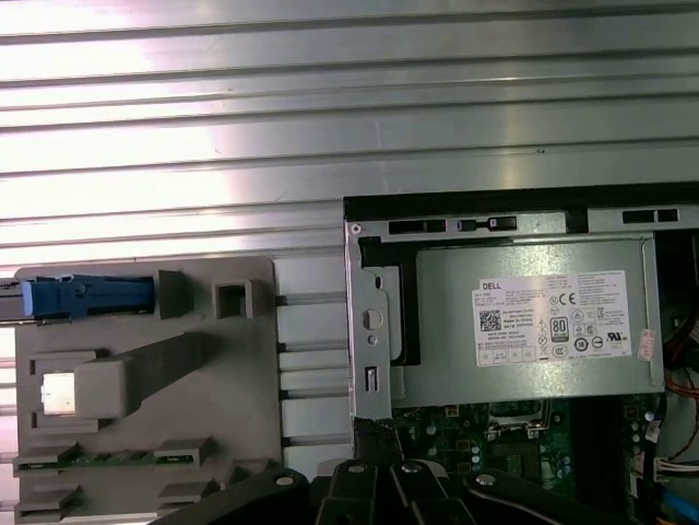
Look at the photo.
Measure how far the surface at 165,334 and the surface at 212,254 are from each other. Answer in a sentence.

Between the surface at 165,334 and the surface at 212,254, the distance is 7.7 centimetres.

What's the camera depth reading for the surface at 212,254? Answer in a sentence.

Measured from the camera, the surface at 212,254 is 36.9 centimetres away.

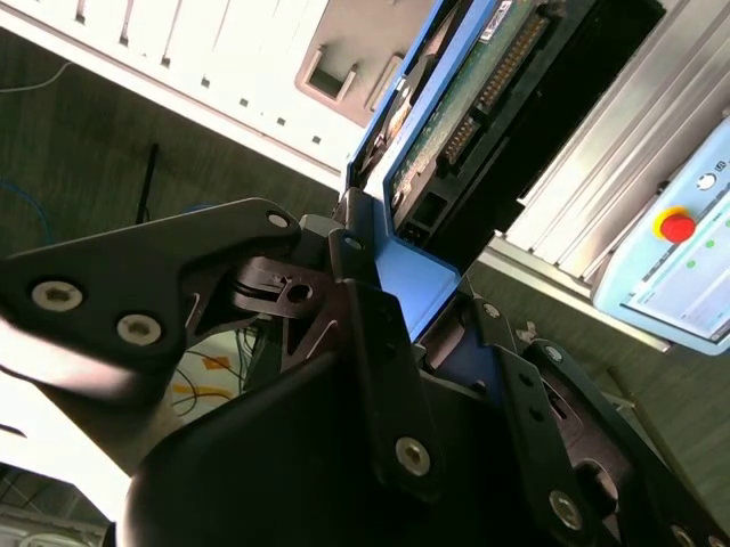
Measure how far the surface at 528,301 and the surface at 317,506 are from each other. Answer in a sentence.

Between the surface at 528,301 and the surface at 317,506, the distance is 162.8 centimetres.

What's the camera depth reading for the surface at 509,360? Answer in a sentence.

Measured from the camera, the surface at 509,360 is 10.3 centimetres away.

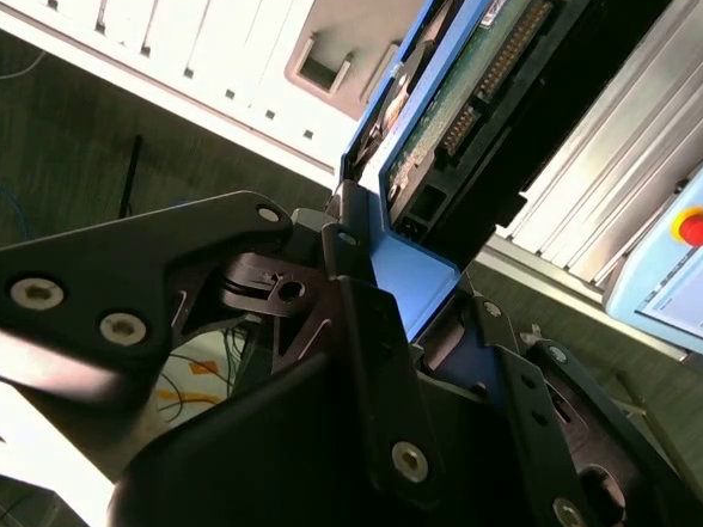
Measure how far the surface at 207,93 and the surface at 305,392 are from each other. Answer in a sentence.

Between the surface at 207,93 and the surface at 305,392, the distance is 42.4 centimetres.

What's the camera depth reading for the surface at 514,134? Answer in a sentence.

Measured from the camera, the surface at 514,134 is 11.1 centimetres away.

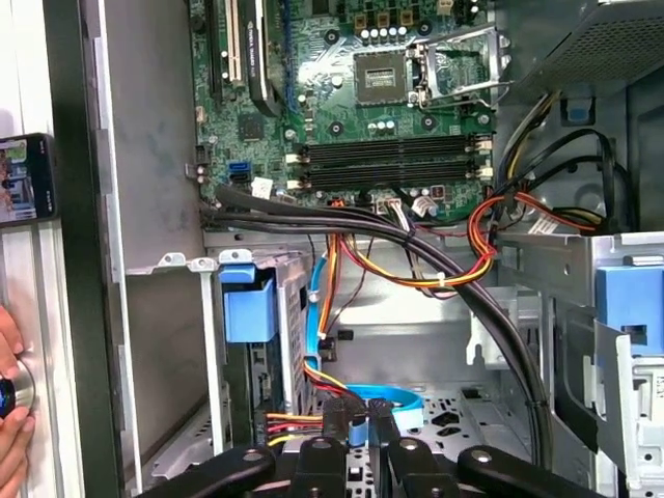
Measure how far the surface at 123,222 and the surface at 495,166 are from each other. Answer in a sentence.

Between the surface at 123,222 and the surface at 495,166, the distance is 27.9 centimetres.

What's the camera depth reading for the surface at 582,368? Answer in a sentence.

Measured from the camera, the surface at 582,368 is 20.7 centimetres away.

